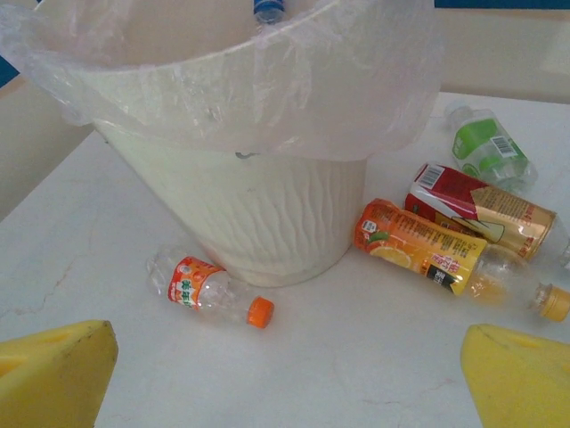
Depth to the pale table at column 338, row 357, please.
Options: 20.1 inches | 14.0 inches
14.0 inches

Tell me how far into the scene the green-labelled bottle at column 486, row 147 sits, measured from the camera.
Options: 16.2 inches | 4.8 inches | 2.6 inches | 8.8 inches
16.2 inches

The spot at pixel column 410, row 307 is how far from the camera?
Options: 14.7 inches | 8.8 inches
14.7 inches

